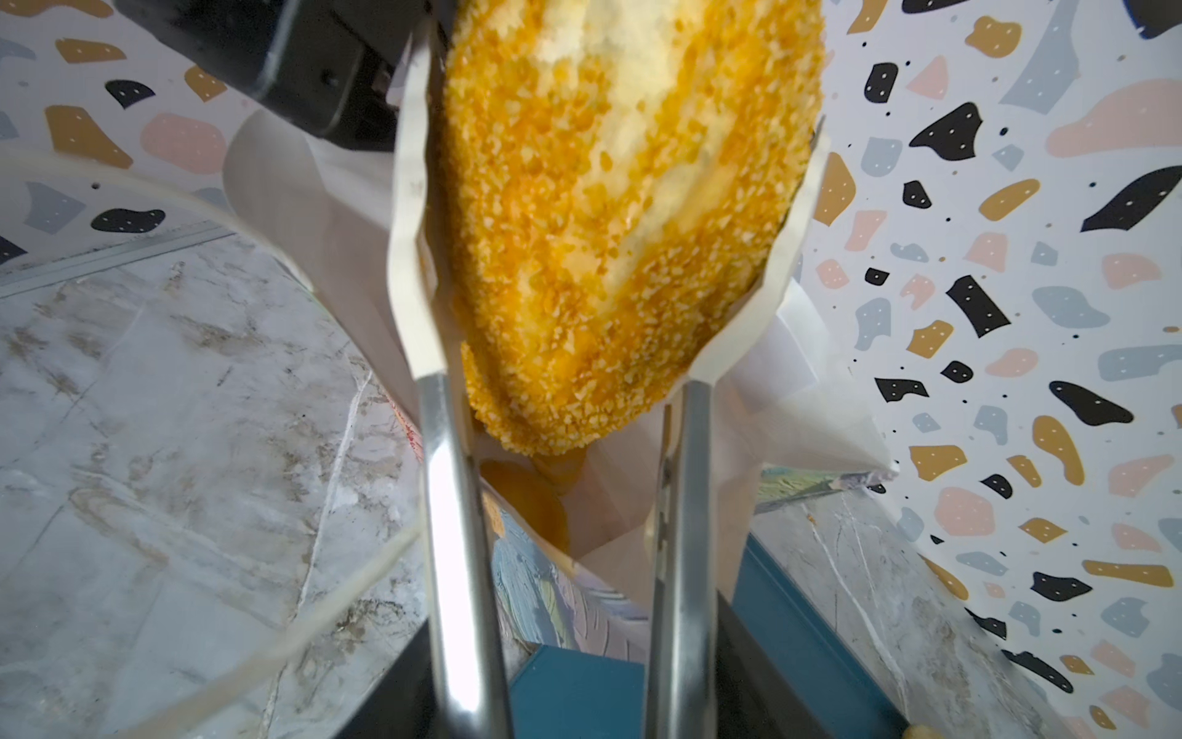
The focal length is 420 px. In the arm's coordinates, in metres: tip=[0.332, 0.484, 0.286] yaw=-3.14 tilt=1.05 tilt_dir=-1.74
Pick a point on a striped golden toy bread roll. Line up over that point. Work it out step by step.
Striped golden toy bread roll: pixel (630, 119)
Where the gripper would land: (473, 633)
Offset right in the image: about -0.010 m (measured in the arm's xy plane; from this camera angle, the point appears right of the landing spot)
Offset up in the image: about 0.068 m
Image right, in the arm's axes = (cos(yaw), sin(yaw)) = (cos(-3.14), sin(-3.14)) = (-1.000, -0.002)
Image up, in the arm's axes = (-sin(yaw), cos(yaw)) = (0.002, -1.000)
Move = offset right * image right + offset up * image up = -0.010 * (-1.000, -0.002) + 0.068 * (0.002, -1.000) = (0.010, -0.068) m
Target = tip + move = (0.332, 0.484) + (0.010, -0.068) = (0.342, 0.416) m
Length of the move = sqrt(0.010^2 + (-0.068)^2) = 0.069 m
Lined up already (within 0.02 m)? 0.069 >= 0.02, so no
